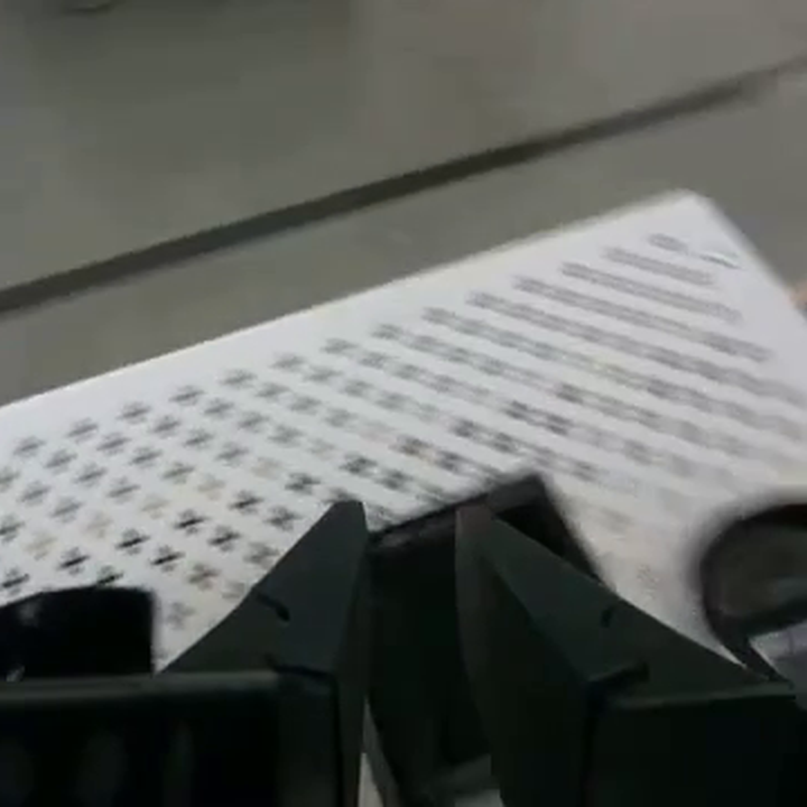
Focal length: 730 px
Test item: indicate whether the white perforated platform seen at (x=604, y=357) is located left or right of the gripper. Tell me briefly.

Right, as far as I can tell.

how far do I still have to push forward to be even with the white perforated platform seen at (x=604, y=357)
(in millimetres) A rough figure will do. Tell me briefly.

Approx. 109 millimeters.

